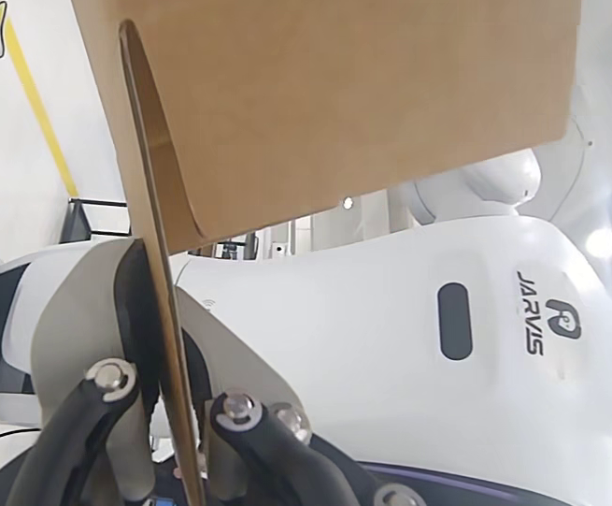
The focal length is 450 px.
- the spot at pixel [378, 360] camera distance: 40.8 centimeters
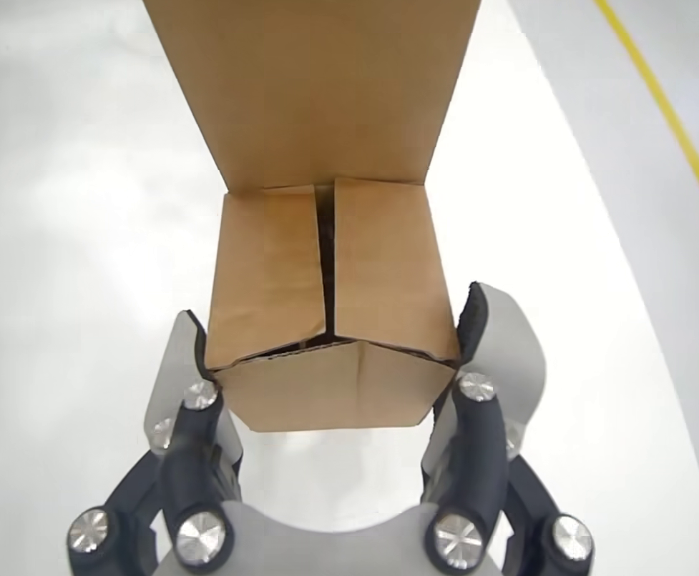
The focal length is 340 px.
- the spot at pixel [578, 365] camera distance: 28.4 centimeters
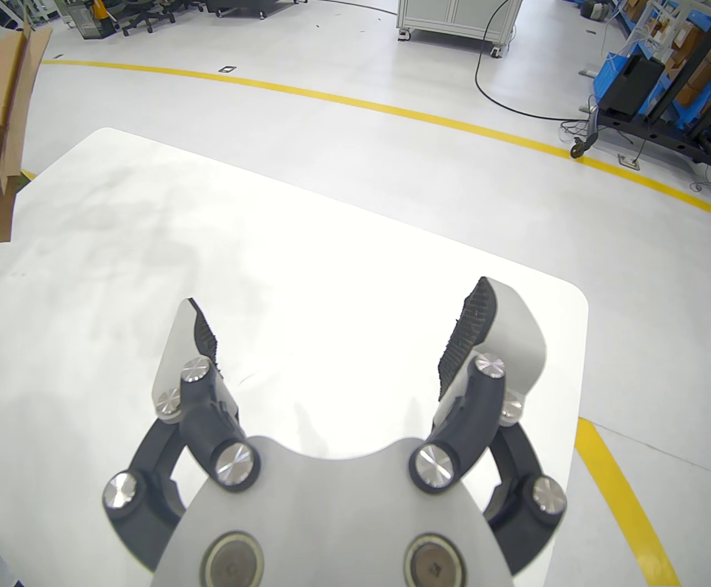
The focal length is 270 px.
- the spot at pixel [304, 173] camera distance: 144.0 centimeters
